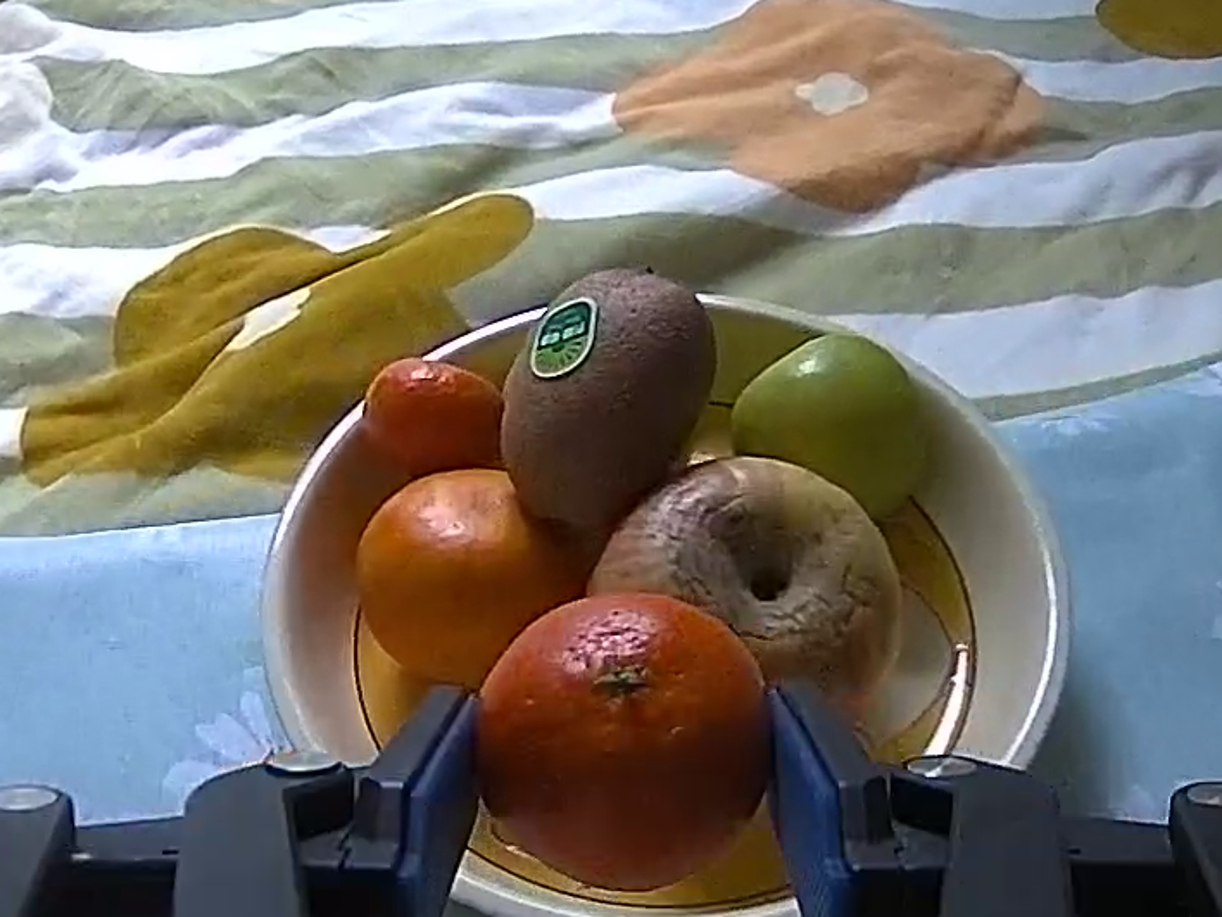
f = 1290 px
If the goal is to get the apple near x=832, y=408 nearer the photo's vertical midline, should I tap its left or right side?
Right.
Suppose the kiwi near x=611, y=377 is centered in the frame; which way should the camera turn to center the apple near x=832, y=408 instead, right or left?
Right.
